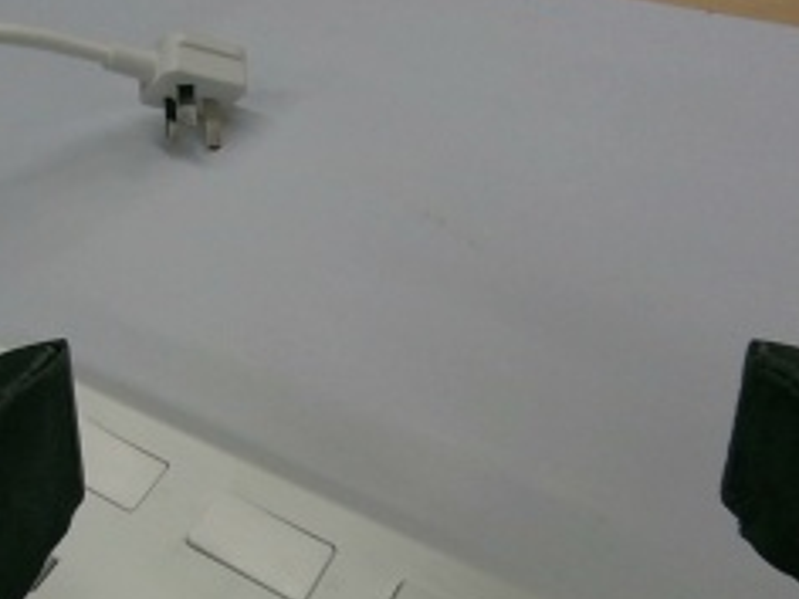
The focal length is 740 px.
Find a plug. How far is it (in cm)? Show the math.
Location: (194, 86)
Opposite edges: (181, 126), (206, 39)
Span in the image = √((206 - 181)² + (126 - 39)²) = 91 px
Physical span ≈ 3.4 cm
Distance from the camera = focal length · physical span / span in the image = 740 · 3.4 / 91 = 27.6 cm
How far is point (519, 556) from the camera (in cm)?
16.6
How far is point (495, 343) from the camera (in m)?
0.209
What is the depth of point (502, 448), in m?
0.186
